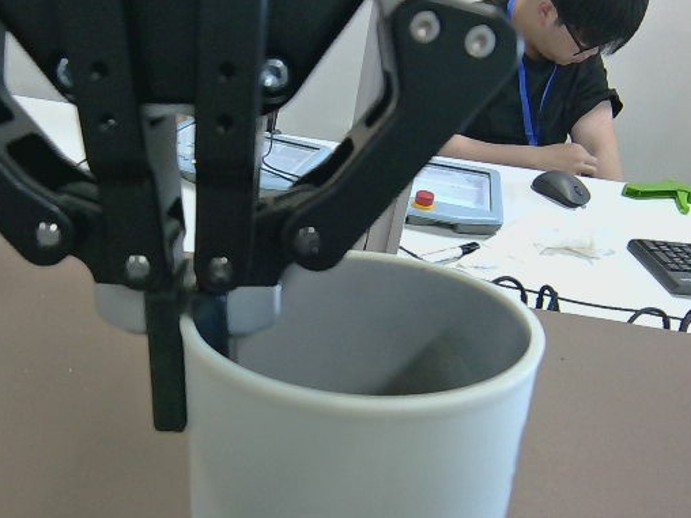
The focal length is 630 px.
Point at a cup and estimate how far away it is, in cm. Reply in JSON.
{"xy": [355, 434], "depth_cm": 12.3}
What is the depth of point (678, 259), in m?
0.93
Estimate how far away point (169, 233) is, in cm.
14.2
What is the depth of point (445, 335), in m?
0.19
